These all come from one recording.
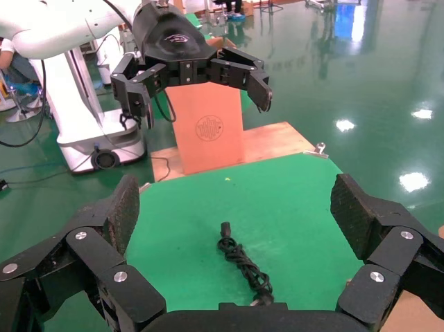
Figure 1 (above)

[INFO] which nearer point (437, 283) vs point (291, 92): Point (437, 283)
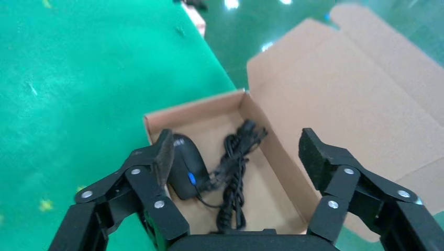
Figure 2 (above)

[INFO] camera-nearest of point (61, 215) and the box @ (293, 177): Point (61, 215)
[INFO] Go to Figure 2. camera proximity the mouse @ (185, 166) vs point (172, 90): The mouse @ (185, 166)
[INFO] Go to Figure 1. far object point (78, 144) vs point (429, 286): Point (78, 144)
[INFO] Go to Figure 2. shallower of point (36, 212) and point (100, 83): Point (36, 212)
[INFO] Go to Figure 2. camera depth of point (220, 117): 41cm
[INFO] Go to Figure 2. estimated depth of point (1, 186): 29cm
